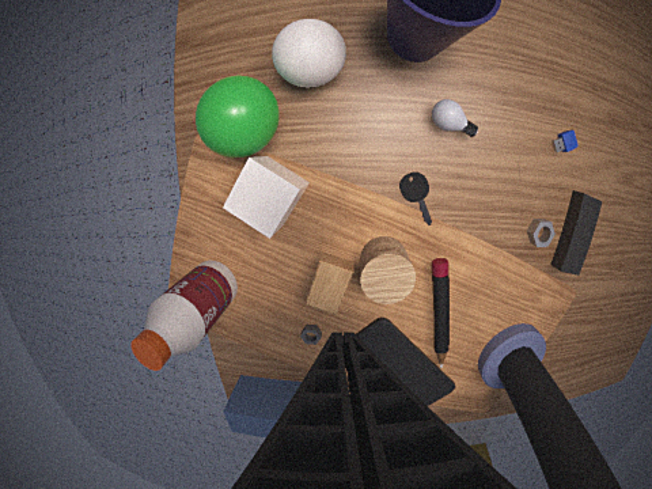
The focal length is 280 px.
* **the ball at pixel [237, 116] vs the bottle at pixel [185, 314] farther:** The bottle.
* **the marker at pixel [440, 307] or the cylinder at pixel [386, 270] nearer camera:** The cylinder.
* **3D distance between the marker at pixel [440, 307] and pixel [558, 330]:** 19.5 centimetres.
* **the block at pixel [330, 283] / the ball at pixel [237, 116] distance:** 15.5 centimetres.
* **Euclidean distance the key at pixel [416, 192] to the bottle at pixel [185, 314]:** 21.5 centimetres.
